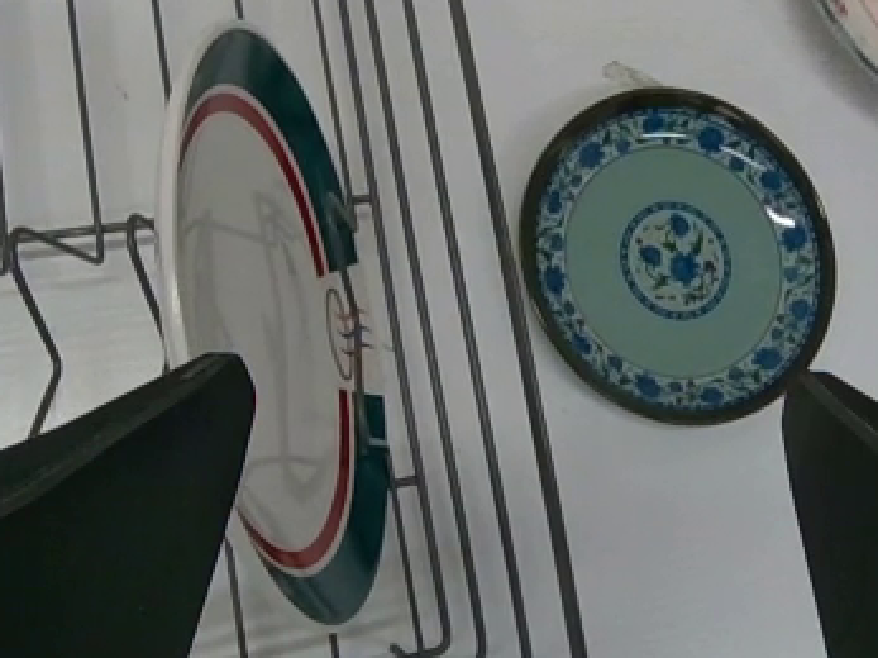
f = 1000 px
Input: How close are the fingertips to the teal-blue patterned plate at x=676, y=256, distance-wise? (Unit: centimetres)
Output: 30.2
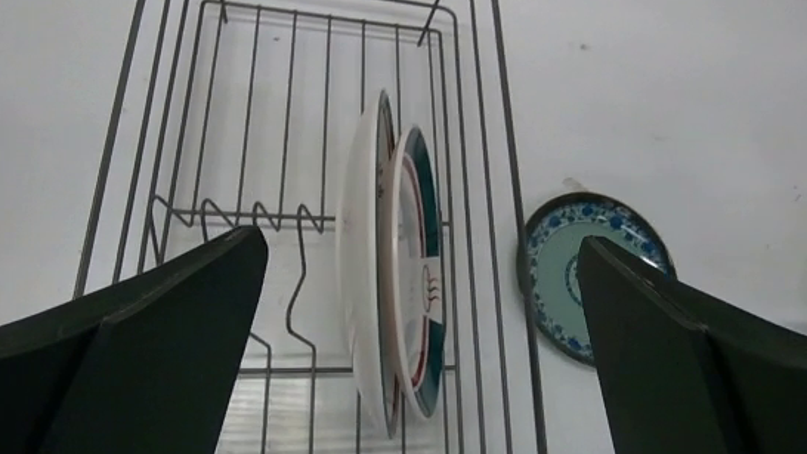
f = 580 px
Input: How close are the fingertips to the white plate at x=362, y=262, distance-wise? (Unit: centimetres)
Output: 12.3
